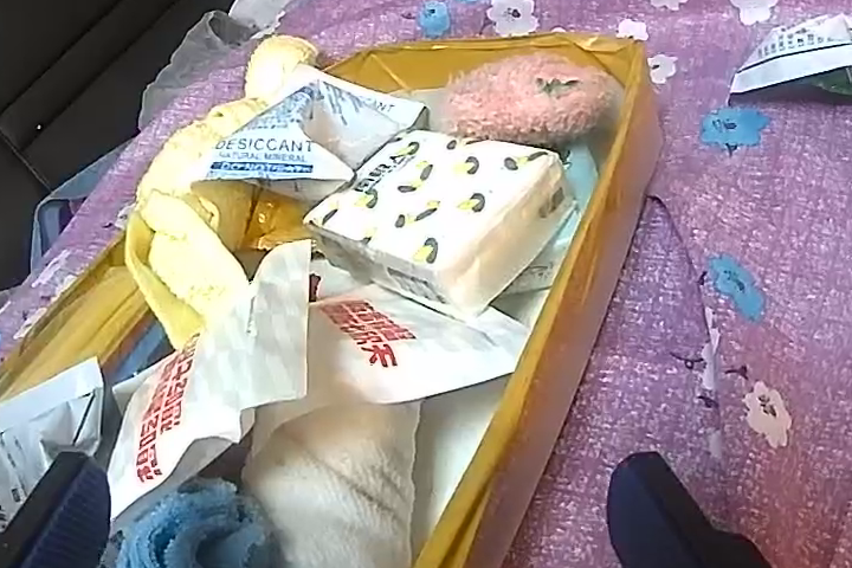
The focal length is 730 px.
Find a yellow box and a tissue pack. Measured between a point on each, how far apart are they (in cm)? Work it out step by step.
Yellow box: at (583, 279), depth ≈ 18.0 cm
Tissue pack: at (439, 221), depth ≈ 20.4 cm
Offset in the image plane ≈ 3.8 cm
Depth offset = 20.4 − 18.0 = 2.4 cm
Straight-line distance = √(offset in the image plane² + depth offset²) = √(3.8² + 2.4²) = 4.5 cm
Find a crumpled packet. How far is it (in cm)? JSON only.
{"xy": [824, 62], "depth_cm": 21.1}
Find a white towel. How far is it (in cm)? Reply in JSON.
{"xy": [350, 507], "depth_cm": 15.9}
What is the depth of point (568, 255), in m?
0.17
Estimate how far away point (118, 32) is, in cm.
118.4
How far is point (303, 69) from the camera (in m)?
0.30
